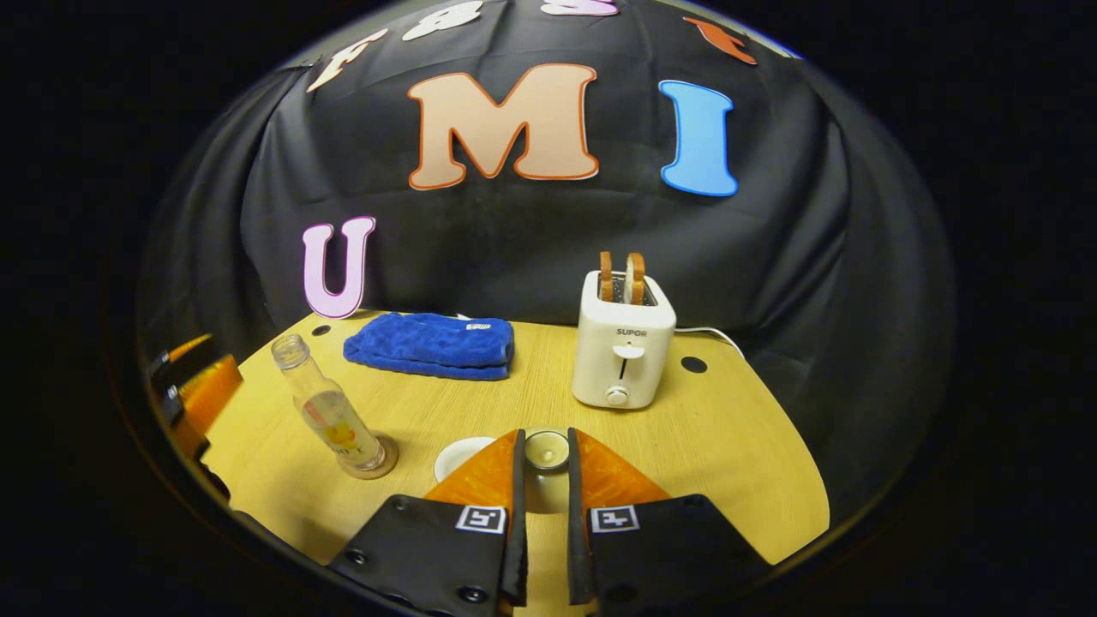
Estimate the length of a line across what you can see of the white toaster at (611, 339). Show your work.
Real size ≈ 11.8 cm
Edge pixels: (577, 336), (669, 345)
Size in pixels = √((669 − 577)² + (345 − 336)²) = 92 px
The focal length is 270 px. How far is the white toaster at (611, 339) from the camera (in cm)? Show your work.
Depth = focal length × real size / size in pixels = 270 × 11.8 / 92 = 34.6 cm
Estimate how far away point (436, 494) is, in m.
0.08
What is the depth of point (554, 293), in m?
0.60
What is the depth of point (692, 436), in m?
0.32
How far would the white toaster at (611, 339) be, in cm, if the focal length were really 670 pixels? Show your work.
Depth = focal length × real size / size in pixels = 670 × 11.8 / 92 = 85.9 cm
